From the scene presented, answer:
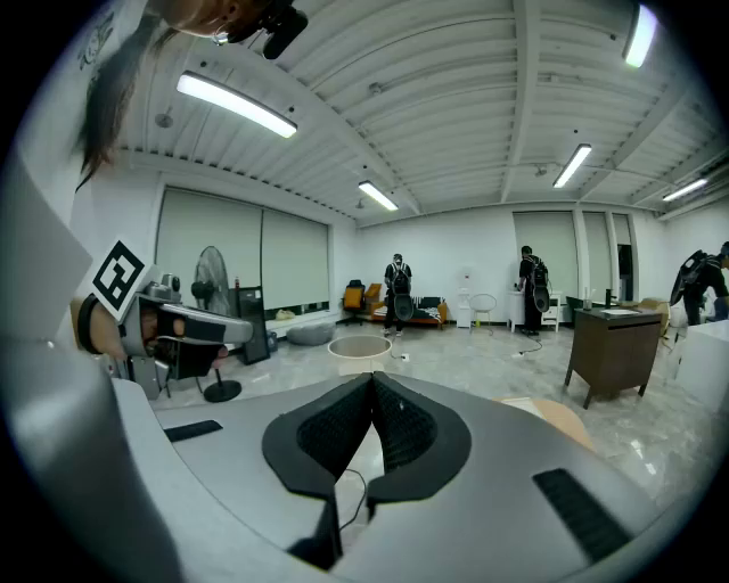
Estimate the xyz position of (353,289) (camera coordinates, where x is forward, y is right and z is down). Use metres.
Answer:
(4.211, -0.511, 0.011)

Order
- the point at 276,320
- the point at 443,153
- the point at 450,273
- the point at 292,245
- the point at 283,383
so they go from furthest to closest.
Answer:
the point at 450,273 → the point at 292,245 → the point at 276,320 → the point at 443,153 → the point at 283,383

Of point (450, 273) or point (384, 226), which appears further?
point (384, 226)

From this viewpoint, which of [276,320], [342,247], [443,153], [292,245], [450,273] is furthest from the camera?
[342,247]

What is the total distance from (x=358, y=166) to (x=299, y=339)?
3039 millimetres

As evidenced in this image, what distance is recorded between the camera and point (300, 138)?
5.458 feet

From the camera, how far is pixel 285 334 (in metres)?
2.950

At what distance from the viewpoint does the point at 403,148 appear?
78.94 inches

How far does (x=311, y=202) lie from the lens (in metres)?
3.523

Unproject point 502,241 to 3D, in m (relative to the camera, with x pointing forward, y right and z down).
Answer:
(3.190, 2.815, -1.041)

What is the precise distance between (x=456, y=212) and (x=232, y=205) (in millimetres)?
4632

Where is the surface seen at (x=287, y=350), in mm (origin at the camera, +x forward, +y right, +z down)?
(2551, -1420, 997)

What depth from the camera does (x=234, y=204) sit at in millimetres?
2323

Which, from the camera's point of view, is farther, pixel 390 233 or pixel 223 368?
pixel 390 233

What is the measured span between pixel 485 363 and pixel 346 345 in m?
1.719

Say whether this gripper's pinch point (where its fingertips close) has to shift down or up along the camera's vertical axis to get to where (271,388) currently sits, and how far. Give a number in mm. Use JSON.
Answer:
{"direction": "down", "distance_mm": 972}

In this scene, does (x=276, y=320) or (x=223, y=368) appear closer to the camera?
(x=223, y=368)

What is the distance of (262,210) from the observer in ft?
9.151

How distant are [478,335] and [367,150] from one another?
3532 mm

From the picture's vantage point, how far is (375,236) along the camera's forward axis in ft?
15.609

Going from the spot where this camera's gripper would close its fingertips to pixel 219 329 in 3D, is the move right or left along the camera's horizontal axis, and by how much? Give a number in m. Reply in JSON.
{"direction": "left", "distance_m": 0.156}

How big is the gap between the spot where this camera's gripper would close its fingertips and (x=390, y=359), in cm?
228.5

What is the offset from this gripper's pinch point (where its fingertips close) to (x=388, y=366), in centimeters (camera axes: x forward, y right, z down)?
(191.3, 18.7, 89.9)

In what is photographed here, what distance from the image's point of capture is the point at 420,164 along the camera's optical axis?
235.3 cm

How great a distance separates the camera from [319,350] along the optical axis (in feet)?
8.564

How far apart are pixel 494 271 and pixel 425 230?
6.235 ft

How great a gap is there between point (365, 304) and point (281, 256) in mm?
2295
